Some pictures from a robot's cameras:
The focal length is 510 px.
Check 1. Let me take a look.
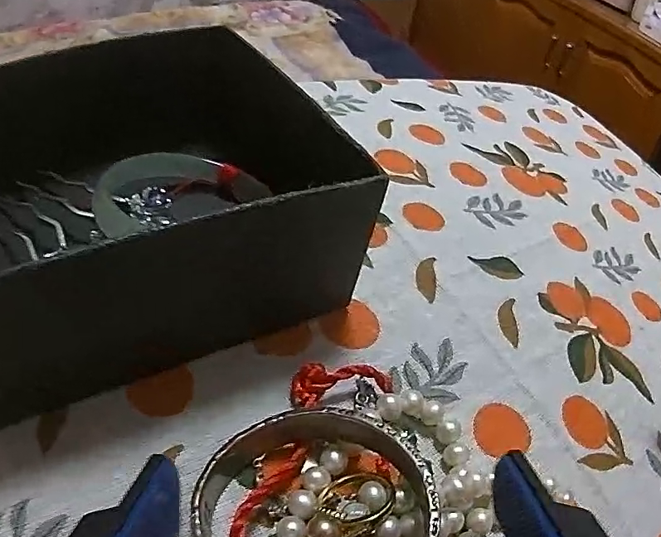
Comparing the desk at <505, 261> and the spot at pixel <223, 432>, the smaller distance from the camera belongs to the spot at pixel <223, 432>.
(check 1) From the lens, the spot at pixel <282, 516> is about 5 in away.
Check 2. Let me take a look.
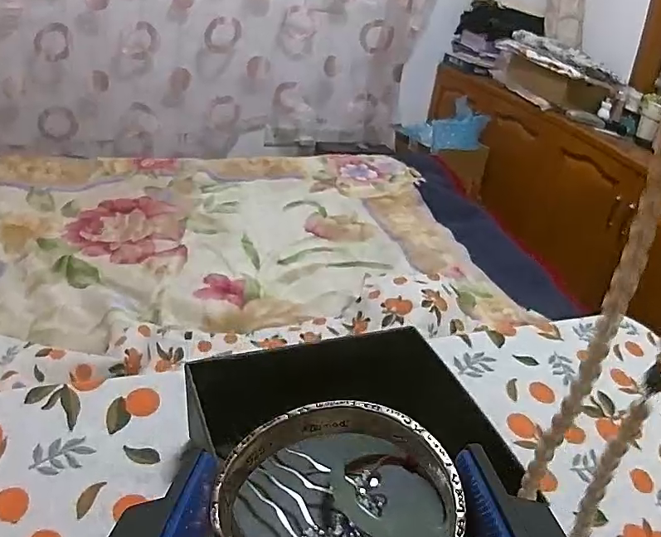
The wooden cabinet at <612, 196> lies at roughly 55 in from the camera.
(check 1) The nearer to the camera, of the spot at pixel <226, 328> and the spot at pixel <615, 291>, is the spot at pixel <226, 328>.
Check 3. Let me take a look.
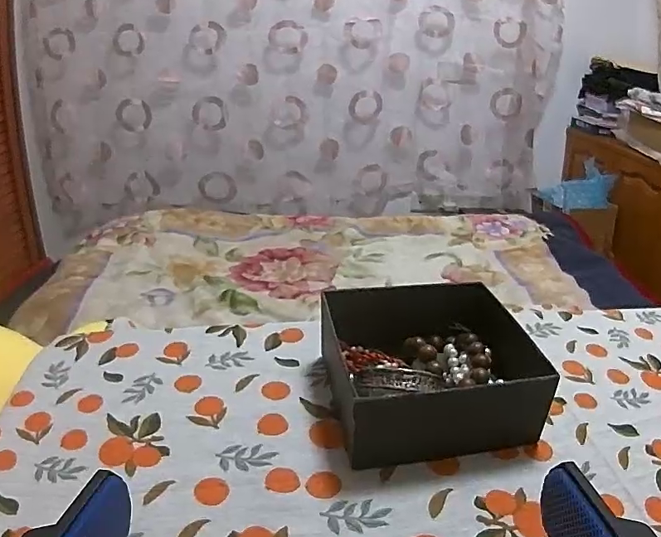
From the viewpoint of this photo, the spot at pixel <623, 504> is 10 in away.
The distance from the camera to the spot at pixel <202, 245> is 52 in.
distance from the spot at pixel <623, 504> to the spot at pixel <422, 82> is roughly 80 in
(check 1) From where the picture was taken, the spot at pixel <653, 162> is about 45 in away.
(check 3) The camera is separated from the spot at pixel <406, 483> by 11 in.
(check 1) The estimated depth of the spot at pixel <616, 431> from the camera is 6 in.
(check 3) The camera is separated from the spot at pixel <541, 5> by 75 in.
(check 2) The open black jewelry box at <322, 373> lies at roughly 10 in from the camera.
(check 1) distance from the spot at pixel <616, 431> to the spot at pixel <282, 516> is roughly 5 in
